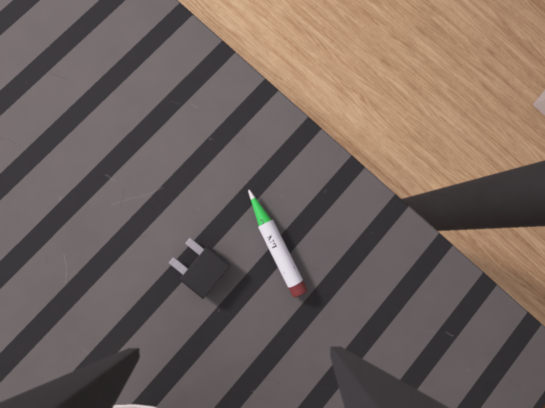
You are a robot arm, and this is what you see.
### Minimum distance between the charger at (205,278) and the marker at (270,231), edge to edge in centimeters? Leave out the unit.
4

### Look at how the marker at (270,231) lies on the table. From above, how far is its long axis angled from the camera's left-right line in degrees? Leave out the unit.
63

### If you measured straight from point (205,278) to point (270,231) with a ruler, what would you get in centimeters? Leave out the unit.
7

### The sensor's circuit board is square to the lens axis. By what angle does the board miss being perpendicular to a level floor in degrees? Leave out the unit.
83

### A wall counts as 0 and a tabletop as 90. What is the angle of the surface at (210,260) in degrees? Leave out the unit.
90

